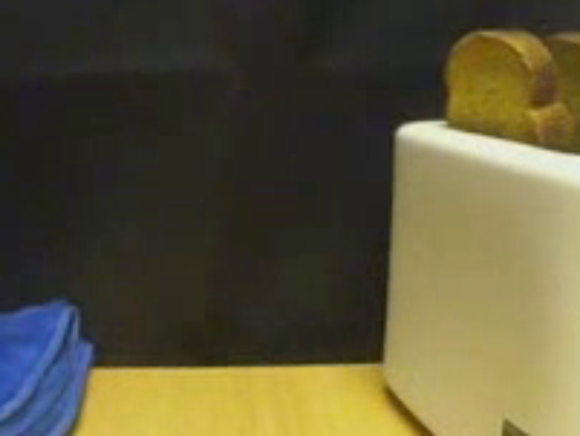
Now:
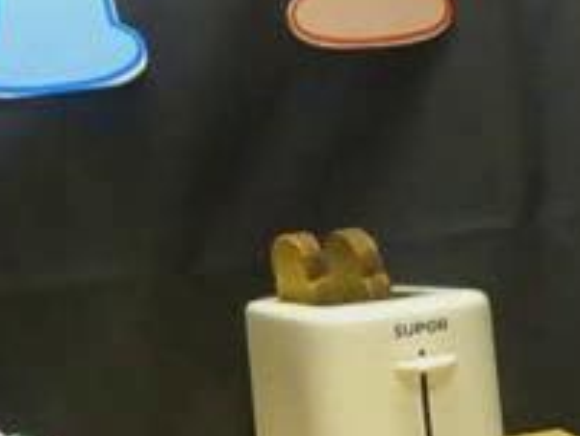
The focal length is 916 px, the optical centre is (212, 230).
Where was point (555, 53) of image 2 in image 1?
out of view
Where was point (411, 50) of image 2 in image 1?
out of view
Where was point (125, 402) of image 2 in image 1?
[172, 262]
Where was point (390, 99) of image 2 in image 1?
out of view
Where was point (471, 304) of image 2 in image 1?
out of view
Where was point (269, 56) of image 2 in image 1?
out of view
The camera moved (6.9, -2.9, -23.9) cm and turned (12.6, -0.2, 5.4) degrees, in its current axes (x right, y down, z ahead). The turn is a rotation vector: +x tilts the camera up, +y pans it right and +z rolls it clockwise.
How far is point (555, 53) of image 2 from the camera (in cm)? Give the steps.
Same point in image 1: out of view, so can't triangulate
Estimated depth ≈ 78.4 cm
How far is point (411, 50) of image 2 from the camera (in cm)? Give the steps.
Same point in image 1: out of view, so can't triangulate
Estimated depth ≈ 80.3 cm
